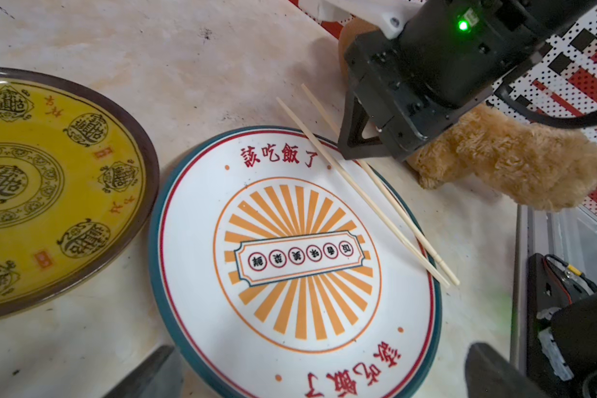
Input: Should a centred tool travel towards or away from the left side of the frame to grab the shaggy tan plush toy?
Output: Away from.
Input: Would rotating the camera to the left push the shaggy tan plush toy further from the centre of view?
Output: Yes.
